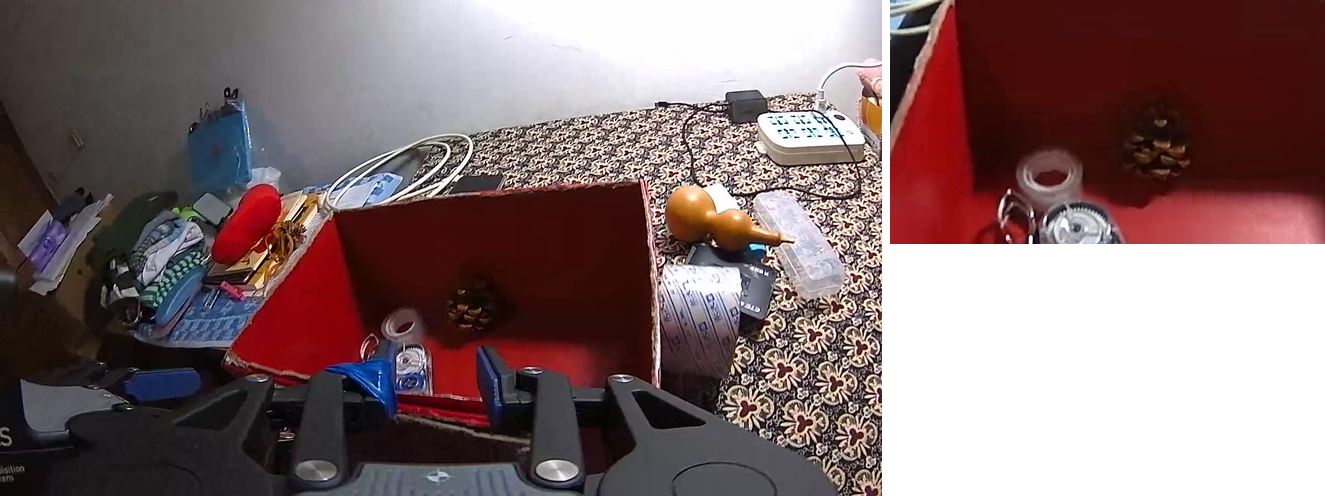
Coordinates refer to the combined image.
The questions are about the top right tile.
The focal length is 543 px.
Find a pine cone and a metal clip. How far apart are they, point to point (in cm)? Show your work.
Pine cone: pixel (1155, 138), depth ≈ 32.3 cm
Metal clip: pixel (1017, 218), depth ≈ 33.3 cm
Gap in the image plane ≈ 9.7 cm
Depth gap = 33.3 - 32.3 = 1.0 cm
Straight-line distance = √(gap in the image plane² + depth gap²) = √(9.7² + 1.0²) = 9.8 cm
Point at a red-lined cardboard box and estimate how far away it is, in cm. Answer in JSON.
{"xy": [919, 149], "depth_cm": 25.0}
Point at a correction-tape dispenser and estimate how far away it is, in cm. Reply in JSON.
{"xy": [1077, 233], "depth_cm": 31.4}
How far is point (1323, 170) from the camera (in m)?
0.335
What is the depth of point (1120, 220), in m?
0.327
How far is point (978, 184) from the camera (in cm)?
35.2
